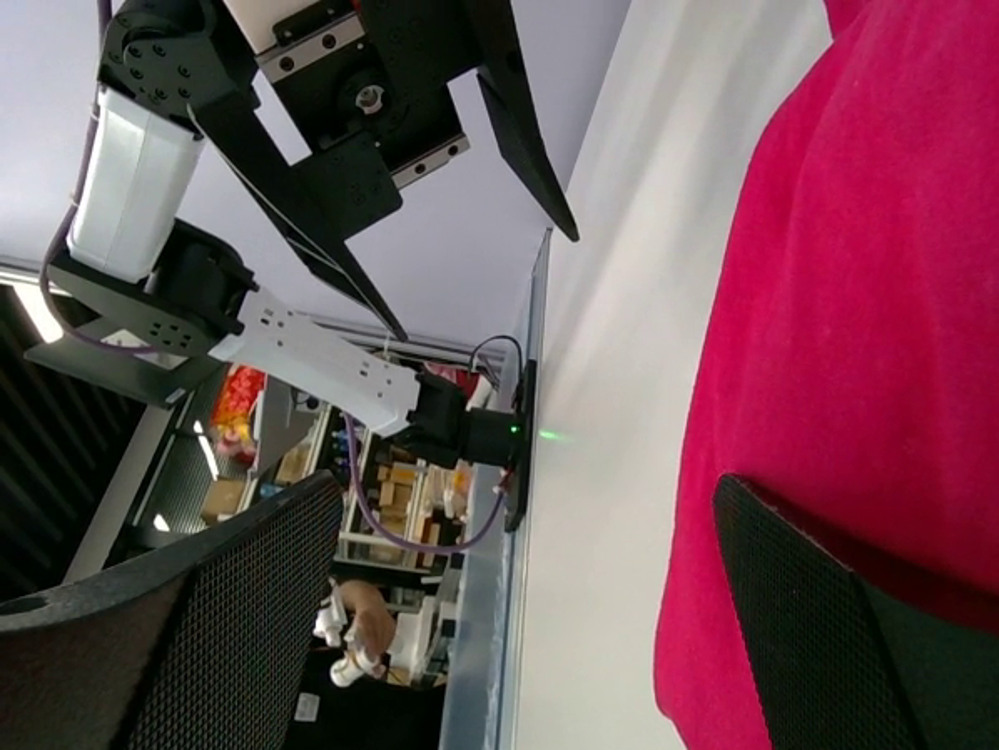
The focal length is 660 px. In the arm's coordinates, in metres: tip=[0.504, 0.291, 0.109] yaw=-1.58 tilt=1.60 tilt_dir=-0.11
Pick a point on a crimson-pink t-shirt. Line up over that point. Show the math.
Crimson-pink t-shirt: pixel (847, 341)
Spot straight below the gripper: (883, 544)
Error right in the picture ≈ 0.058 m (measured in the arm's xy plane; from this camera angle, the point appears left of the landing spot)
Error up in the picture ≈ -0.003 m
Picture right, in the arm's axes = (cos(yaw), sin(yaw)) = (cos(-1.58), sin(-1.58)) = (-0.009, -1.000)
Picture up, in the arm's axes = (-sin(yaw), cos(yaw)) = (1.000, -0.009)
Move = error right * picture right + error up * picture up = 0.058 * (-0.009, -1.000) + (-0.003) * (1.000, -0.009) = (-0.004, -0.058) m
Goal = tip + move = (0.504, 0.291) + (-0.004, -0.058) = (0.500, 0.233) m
Length of the move = sqrt((-0.004)^2 + (-0.058)^2) = 0.058 m
Lined up before moving (within 0.02 m)? 0.058 >= 0.02, so no
